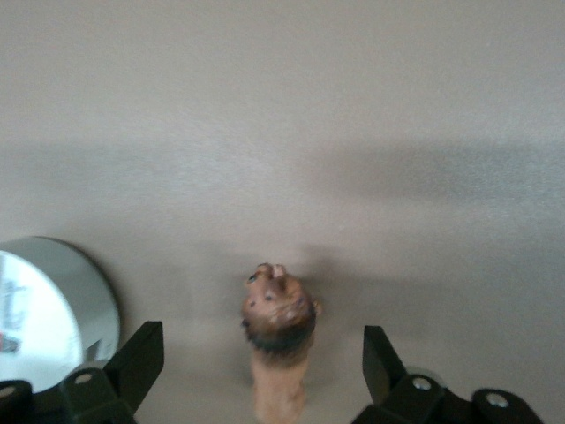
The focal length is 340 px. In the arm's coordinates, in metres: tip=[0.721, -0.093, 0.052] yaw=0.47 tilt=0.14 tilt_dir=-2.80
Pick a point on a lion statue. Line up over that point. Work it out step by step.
Lion statue: pixel (279, 340)
Where the gripper would land: (263, 345)
Offset right in the image ≈ 0.011 m
Offset up in the image ≈ 0.011 m
Image right, in the arm's axes = (cos(yaw), sin(yaw)) = (cos(0.47), sin(0.47)) = (0.892, 0.453)
Image up, in the arm's axes = (-sin(yaw), cos(yaw)) = (-0.453, 0.892)
Move = offset right * image right + offset up * image up = 0.011 * (0.892, 0.453) + 0.011 * (-0.453, 0.892) = (0.005, 0.015) m
Target = tip + move = (0.721, -0.093) + (0.005, 0.015) = (0.726, -0.078) m
Distance to move = sqrt(0.005^2 + 0.015^2) = 0.016 m
Already lined up (within 0.02 m)? 0.016 < 0.02, so yes
